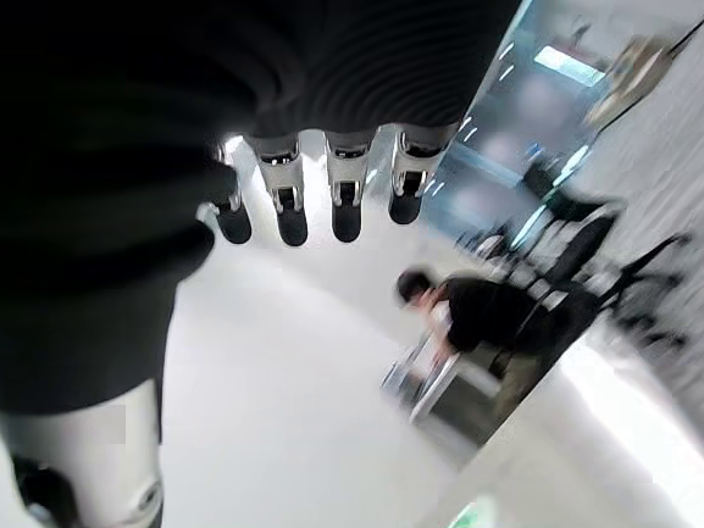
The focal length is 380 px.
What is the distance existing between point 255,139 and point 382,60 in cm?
5.8

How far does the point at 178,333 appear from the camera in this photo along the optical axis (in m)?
1.370

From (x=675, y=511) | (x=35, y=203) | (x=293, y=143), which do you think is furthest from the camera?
(x=675, y=511)

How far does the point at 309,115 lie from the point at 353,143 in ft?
0.144

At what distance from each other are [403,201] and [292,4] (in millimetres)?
123

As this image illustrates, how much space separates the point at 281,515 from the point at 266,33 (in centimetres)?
121.5

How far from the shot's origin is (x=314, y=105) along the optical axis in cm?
7.6

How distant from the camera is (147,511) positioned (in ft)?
0.200

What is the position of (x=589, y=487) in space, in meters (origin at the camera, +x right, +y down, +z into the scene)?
(0.153, 0.144, 0.245)

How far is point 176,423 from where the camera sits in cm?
108.8

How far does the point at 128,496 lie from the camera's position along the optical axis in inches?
2.25

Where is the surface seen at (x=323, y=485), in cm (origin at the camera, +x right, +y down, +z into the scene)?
(-8.5, 67.4, 112.8)

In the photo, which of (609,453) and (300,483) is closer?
(609,453)

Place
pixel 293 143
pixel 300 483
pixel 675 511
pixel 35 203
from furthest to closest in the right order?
pixel 300 483, pixel 675 511, pixel 293 143, pixel 35 203

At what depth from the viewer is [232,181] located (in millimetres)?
68

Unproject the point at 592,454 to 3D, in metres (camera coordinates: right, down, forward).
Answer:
(0.166, 0.132, 0.265)

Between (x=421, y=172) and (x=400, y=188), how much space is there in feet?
0.059

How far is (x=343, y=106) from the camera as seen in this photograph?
77 millimetres

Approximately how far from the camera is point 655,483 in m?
0.222

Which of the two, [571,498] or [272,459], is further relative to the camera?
[272,459]

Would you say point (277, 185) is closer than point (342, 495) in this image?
Yes

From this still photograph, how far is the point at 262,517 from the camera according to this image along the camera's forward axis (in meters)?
0.991

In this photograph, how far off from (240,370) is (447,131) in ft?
4.508
